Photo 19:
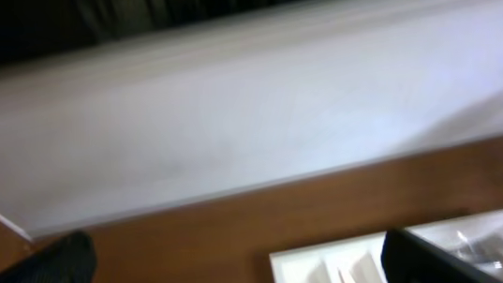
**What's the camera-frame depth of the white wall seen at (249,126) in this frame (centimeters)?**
57.0 centimetres.

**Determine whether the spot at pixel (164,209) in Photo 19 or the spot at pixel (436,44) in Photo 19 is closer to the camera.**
The spot at pixel (436,44) in Photo 19.

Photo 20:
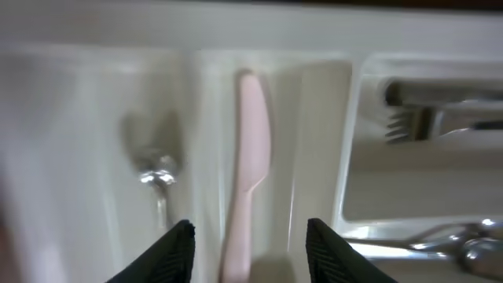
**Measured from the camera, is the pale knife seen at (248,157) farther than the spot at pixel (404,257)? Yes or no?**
No.

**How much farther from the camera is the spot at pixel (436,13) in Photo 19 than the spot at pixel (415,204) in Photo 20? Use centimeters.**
28.4 centimetres.

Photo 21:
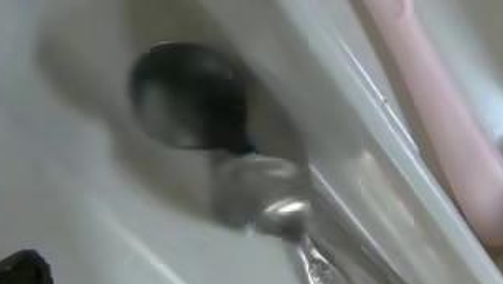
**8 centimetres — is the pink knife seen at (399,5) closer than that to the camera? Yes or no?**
No.

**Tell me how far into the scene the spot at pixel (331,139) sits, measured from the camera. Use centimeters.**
15.9 centimetres.

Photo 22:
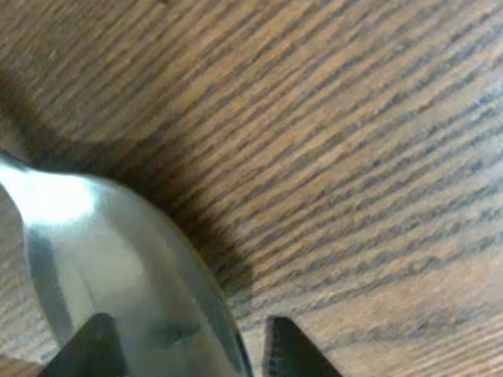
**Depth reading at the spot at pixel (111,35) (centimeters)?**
8.7 centimetres.

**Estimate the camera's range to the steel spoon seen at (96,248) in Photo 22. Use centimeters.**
10.1 centimetres.

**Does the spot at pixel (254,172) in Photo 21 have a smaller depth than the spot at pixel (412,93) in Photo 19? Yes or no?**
Yes.

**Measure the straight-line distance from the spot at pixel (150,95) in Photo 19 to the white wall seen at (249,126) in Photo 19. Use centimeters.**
18.8 centimetres.

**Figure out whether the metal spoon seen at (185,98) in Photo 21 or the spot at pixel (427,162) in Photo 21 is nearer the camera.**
The metal spoon seen at (185,98) in Photo 21.

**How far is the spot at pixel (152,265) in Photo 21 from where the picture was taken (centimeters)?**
15.9 centimetres.

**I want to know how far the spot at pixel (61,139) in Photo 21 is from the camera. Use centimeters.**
14.1 centimetres.

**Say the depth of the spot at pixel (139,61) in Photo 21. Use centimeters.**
13.9 centimetres.

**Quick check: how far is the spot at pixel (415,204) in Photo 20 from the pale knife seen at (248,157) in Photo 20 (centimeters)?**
12.2 centimetres.

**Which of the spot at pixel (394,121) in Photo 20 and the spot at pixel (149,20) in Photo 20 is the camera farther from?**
The spot at pixel (394,121) in Photo 20.

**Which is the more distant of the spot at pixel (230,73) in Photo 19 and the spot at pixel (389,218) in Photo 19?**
The spot at pixel (389,218) in Photo 19.

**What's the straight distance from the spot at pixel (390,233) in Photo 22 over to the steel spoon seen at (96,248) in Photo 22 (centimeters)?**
5.6 centimetres.

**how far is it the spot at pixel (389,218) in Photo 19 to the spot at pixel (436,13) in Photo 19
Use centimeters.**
38.9 centimetres.

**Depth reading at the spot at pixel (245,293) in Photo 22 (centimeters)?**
10.8 centimetres.

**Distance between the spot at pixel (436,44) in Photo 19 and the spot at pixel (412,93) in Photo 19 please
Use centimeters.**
10.1 centimetres.

